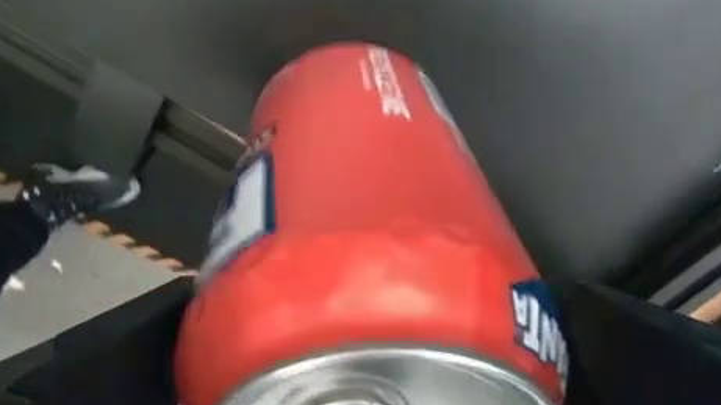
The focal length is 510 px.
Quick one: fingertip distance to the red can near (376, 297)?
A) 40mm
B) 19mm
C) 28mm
A) 40mm

